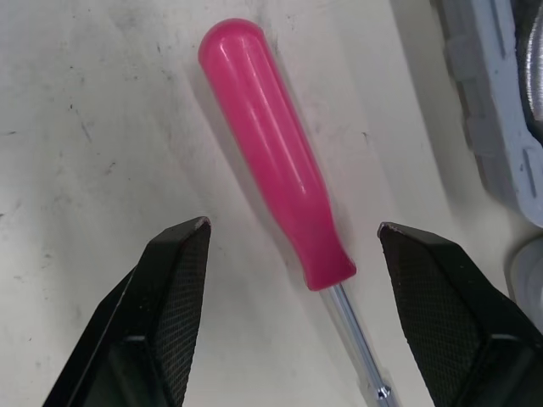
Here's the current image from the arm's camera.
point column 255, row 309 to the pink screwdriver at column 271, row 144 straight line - 2.4 in
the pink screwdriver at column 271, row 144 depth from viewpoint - 3.7 in
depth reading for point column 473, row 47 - 3.5 in
